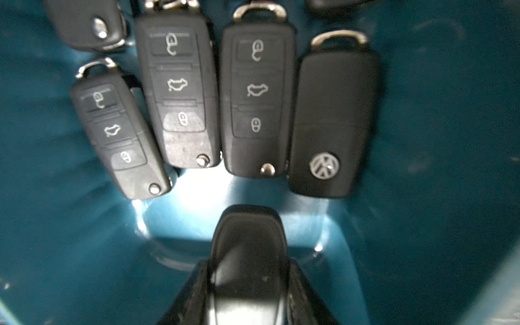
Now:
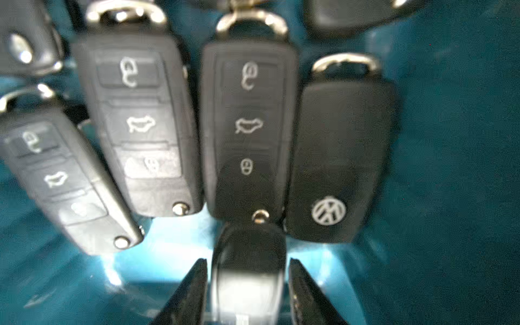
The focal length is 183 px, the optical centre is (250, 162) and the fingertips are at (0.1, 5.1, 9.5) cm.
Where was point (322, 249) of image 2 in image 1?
[323, 215]
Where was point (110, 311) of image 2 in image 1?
[138, 257]
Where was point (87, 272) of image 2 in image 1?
[123, 221]
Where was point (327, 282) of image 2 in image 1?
[327, 245]
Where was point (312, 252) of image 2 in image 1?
[313, 217]
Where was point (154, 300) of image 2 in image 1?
[172, 252]
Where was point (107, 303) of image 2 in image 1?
[136, 250]
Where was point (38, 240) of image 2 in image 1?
[92, 185]
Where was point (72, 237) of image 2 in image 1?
[118, 181]
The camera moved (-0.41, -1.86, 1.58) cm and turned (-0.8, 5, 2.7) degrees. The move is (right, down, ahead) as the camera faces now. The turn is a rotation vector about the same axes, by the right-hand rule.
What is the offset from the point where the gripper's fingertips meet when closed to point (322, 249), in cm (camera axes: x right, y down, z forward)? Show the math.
Same point in image 1: (323, 215)
Lens distortion: small
Without the rotation = (323, 215) rotated by (0.8, -5, -2.7) degrees = (307, 208)
Disparity in y = 208 - 249 = -41 px
Pixels from centre = 208 - 162 = 46 px
Depth = (focal length × move down - pixels from centre × move ahead) / disparity = (183 × (-1.86) - 46 × 1.58) / (-41) = (-340.38 - 72.68) / (-41) = -413.06 / (-41) = 10.1 cm
Right of the camera ≈ 4.0 cm
Down from the camera ≈ 4.5 cm
Offset = (right, down, depth) - fingertips = (4.0, 4.5, 10.1) - (0.1, 5.1, 9.5) = (3.9, -0.6, 0.6) cm
Would closing now pinch that exact spot? maybe
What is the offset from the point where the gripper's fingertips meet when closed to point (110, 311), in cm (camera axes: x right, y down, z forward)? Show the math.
Same point in image 1: (138, 257)
Lens distortion: small
Without the rotation = (138, 257) rotated by (0.8, -5, -2.7) degrees = (121, 265)
Disparity in y = 265 - 311 = -46 px
Pixels from centre = 265 - 162 = 103 px
Depth = (focal length × move down - pixels from centre × move ahead) / disparity = (183 × (-1.86) - 103 × 1.58) / (-46) = (-340.38 - 162.74) / (-46) = -503.12 / (-46) = 10.9 cm
Right of the camera ≈ -8.4 cm
Down from the camera ≈ 8.3 cm
Offset = (right, down, depth) - fingertips = (-8.4, 8.3, 10.9) - (0.1, 5.1, 9.5) = (-8.5, 3.2, 1.4) cm
Would closing now pinch that exact spot? no
